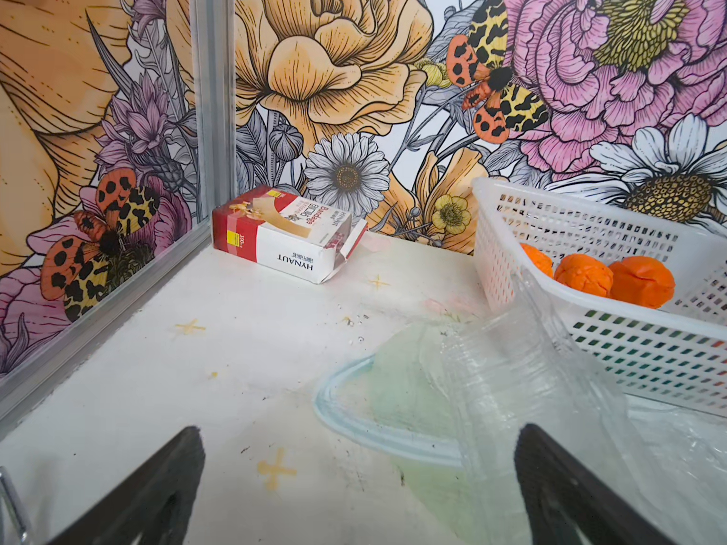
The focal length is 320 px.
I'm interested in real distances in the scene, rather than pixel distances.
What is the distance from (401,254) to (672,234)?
36.8cm

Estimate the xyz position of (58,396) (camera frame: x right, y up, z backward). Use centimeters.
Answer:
(-19.2, -7.3, -20.3)

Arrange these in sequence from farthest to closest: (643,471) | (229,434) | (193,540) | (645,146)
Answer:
1. (645,146)
2. (643,471)
3. (229,434)
4. (193,540)

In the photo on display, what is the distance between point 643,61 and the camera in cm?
37.0

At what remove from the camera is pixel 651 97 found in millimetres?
387

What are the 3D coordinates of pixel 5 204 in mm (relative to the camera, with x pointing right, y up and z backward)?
(-238, 43, -211)

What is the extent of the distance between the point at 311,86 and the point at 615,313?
16.22 inches

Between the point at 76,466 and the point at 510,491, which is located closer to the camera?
the point at 76,466

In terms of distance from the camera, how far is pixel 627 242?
440 mm

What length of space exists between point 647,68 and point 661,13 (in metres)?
0.050

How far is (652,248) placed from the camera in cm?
43.9

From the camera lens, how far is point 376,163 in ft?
1.517

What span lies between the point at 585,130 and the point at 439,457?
0.423m

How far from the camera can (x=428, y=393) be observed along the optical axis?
0.259 m

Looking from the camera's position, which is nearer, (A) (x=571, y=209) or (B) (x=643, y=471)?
(B) (x=643, y=471)

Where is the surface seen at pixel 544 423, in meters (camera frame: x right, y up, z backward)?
(0.142, -0.111, -0.253)

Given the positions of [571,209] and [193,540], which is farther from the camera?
[571,209]

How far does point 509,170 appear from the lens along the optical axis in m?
0.446

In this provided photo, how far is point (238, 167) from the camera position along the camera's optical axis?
0.486 m

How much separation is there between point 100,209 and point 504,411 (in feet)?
1.265

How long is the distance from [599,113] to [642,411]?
331 millimetres

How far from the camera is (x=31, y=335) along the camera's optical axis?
9.40 inches

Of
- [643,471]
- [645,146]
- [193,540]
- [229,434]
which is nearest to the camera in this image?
[193,540]
